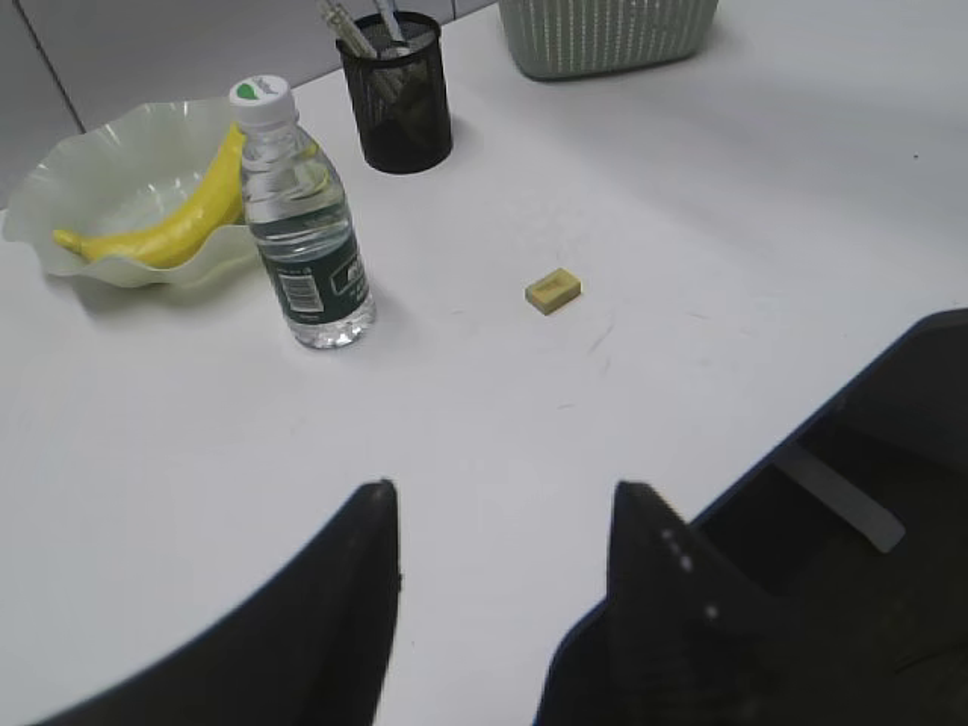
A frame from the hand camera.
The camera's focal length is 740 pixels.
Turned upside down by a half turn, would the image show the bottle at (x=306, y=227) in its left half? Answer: no
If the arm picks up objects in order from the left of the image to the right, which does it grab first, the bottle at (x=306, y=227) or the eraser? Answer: the bottle
